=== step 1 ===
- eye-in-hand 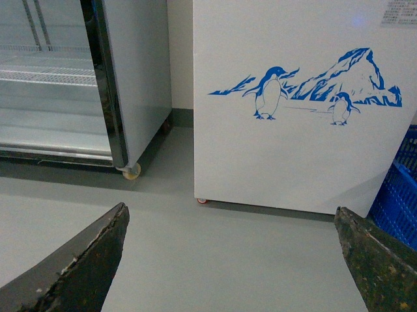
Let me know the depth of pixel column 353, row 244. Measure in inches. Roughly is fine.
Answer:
3
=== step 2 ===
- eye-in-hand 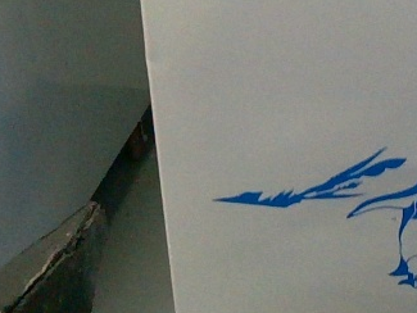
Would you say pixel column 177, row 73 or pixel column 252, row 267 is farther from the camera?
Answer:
pixel column 252, row 267
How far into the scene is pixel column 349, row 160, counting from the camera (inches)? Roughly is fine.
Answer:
11
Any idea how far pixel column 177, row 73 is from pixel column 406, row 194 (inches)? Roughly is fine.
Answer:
6
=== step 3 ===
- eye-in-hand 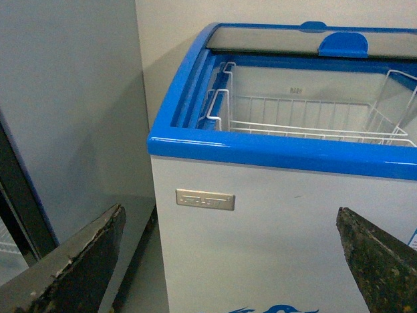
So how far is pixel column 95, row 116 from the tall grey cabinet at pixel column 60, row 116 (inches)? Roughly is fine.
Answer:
5
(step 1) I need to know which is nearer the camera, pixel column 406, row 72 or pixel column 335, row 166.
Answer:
pixel column 406, row 72
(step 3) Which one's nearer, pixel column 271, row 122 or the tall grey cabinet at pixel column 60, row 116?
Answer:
tall grey cabinet at pixel column 60, row 116
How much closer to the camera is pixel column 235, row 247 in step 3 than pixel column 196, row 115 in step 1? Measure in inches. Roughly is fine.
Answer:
11
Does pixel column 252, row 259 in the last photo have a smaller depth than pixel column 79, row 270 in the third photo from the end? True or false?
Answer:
False.
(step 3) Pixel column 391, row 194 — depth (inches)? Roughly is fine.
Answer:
11
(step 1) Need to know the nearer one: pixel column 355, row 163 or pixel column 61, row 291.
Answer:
pixel column 61, row 291
